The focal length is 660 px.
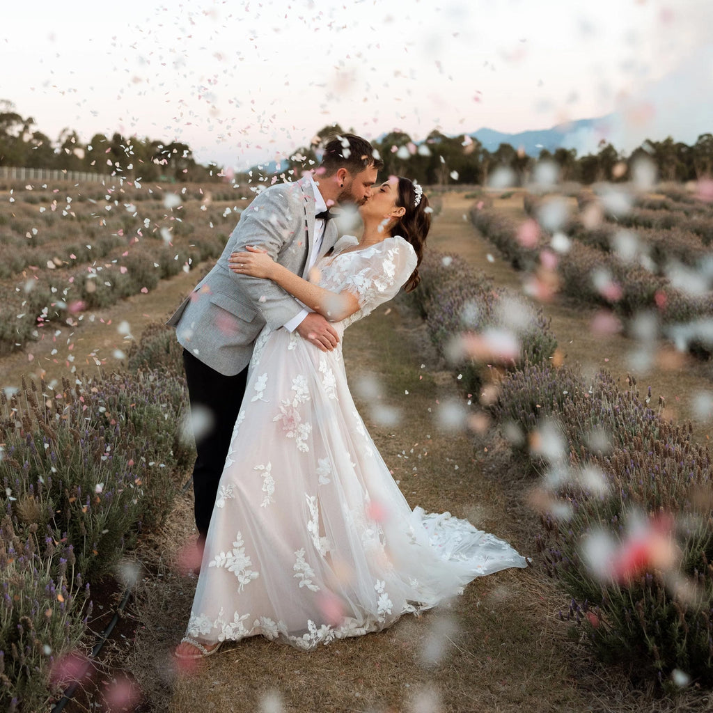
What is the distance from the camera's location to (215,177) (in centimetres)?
5456

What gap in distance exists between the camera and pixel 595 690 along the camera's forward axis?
2.80m

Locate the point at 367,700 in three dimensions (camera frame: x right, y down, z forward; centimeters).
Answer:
(5, 146, 280)

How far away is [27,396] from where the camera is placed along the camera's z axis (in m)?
3.78

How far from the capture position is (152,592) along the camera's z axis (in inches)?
137

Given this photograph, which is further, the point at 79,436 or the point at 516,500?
the point at 516,500

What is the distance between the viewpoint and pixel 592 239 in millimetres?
16875

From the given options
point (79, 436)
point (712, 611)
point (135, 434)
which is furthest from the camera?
point (135, 434)

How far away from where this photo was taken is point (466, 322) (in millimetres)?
7578

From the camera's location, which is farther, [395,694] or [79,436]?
[79,436]

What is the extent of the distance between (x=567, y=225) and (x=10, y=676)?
67.5ft

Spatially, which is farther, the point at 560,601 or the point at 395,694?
the point at 560,601

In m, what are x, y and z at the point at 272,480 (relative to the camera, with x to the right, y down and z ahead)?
(-0.39, 0.57, 3.06)

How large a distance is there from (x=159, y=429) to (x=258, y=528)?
6.16ft

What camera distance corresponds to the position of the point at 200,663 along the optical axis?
297 cm

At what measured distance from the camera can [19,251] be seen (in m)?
14.3

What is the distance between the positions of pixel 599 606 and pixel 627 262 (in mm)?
9874

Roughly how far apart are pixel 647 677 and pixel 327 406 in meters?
1.79

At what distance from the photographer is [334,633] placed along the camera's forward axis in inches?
122

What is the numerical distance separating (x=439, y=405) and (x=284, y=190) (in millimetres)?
4276

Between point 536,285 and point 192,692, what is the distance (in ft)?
40.0

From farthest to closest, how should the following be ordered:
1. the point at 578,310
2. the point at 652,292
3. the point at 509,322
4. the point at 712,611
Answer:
1. the point at 578,310
2. the point at 652,292
3. the point at 509,322
4. the point at 712,611

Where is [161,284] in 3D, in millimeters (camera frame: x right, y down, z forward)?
(-4250, -1574, 14375)
